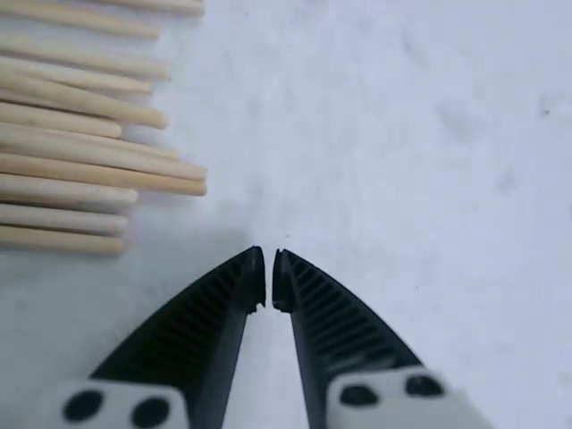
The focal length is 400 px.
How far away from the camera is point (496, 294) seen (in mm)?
185

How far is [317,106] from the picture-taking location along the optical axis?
0.550ft

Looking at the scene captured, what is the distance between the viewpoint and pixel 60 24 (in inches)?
5.65

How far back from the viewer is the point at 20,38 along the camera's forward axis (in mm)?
135

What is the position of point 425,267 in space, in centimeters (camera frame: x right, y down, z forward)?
(5.8, 2.3, 17.6)

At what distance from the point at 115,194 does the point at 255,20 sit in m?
0.088

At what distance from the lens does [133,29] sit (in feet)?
0.483

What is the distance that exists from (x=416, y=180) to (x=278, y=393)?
0.106 m

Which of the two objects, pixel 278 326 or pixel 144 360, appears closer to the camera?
pixel 144 360

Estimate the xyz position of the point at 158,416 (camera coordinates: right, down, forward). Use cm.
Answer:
(-2.4, 3.6, 7.2)

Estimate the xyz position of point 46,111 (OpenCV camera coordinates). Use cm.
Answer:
(-8.1, -3.4, 13.2)

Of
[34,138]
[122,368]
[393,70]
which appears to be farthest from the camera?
[393,70]

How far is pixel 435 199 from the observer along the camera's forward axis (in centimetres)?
18.0

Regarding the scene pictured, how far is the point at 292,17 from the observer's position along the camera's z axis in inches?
6.56

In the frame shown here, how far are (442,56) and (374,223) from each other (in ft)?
0.281

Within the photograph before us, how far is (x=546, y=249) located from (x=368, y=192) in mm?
95

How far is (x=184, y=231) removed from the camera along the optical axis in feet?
0.490

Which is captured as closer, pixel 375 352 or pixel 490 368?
pixel 375 352

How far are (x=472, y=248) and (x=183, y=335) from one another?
13.9 cm

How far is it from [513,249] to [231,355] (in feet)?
0.479

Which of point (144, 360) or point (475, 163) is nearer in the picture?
point (144, 360)

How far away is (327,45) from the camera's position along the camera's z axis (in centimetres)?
17.0

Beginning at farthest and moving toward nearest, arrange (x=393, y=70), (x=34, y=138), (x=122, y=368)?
(x=393, y=70) > (x=34, y=138) > (x=122, y=368)
